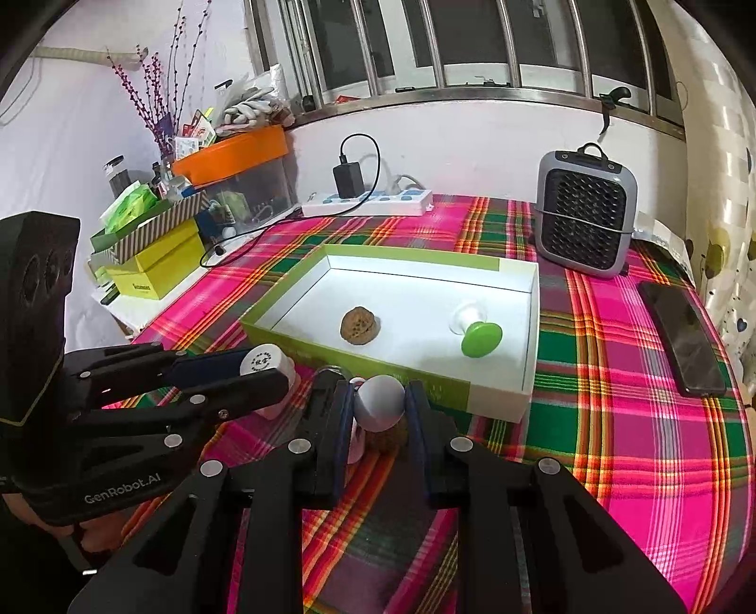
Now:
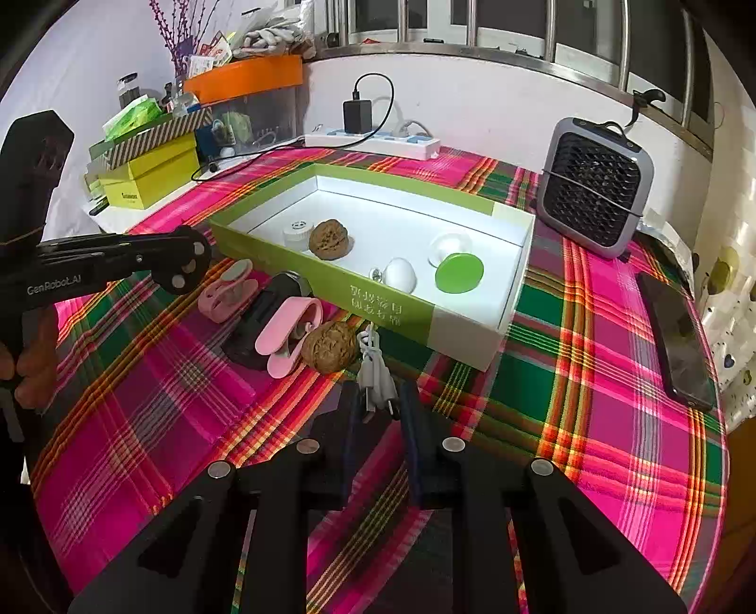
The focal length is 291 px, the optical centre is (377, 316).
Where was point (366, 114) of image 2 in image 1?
[357, 176]
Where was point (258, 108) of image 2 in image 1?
[250, 184]
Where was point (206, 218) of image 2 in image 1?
[228, 310]
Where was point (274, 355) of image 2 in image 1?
hidden
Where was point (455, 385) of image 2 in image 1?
[496, 440]
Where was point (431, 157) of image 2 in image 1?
[426, 209]
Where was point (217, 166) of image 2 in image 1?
[222, 248]
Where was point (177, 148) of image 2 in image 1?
[181, 235]
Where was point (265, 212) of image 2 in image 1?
[287, 302]
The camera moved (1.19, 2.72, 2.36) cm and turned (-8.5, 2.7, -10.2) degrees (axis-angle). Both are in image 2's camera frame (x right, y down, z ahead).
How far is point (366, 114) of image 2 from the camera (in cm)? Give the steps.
Same point in image 1: (357, 176)
Lens distortion: too large to triangulate
Depth by eye: about 42.9 cm
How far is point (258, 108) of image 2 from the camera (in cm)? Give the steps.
Same point in image 1: (250, 184)
Lens distortion: too large to triangulate
Depth by eye: about 44.4 cm
